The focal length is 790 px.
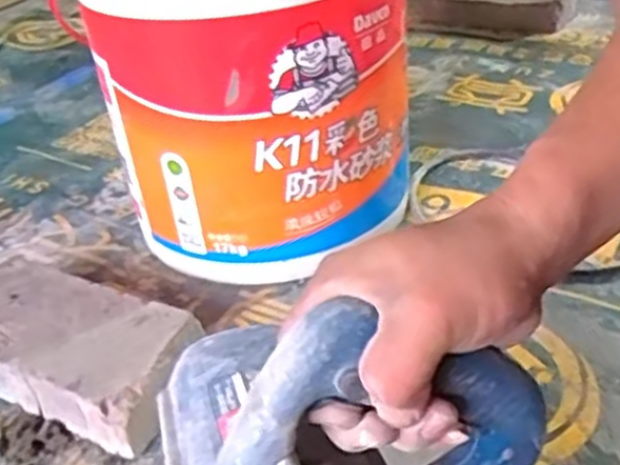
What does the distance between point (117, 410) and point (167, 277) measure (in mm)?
204

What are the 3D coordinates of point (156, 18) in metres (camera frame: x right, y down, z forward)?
(-0.116, -0.162, 0.574)

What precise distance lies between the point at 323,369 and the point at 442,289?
58mm

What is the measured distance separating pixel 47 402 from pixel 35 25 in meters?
0.985

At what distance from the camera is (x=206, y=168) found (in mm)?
641

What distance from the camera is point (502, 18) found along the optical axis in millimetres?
1154

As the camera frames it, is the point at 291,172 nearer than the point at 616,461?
No

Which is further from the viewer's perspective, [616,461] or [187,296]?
[187,296]

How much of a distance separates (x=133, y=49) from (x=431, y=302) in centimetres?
38.8

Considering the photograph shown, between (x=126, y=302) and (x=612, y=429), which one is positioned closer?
(x=612, y=429)

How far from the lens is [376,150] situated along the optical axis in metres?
0.686

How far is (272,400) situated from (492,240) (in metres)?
0.110

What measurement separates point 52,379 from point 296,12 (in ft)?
1.044

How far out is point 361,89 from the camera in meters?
0.641

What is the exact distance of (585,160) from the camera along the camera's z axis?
355mm

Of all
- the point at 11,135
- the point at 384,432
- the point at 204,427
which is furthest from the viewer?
the point at 11,135

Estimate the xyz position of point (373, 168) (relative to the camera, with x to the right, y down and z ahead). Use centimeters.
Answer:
(5.5, -5.8, 69.2)

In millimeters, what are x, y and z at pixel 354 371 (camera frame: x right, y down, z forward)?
(17, 54, 326)

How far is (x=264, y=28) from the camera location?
57.3cm

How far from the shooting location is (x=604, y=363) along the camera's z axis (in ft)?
1.966

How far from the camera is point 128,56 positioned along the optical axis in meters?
0.613

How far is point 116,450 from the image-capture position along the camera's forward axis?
22.10 inches

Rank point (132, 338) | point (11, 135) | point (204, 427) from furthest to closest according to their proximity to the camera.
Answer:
point (11, 135)
point (132, 338)
point (204, 427)
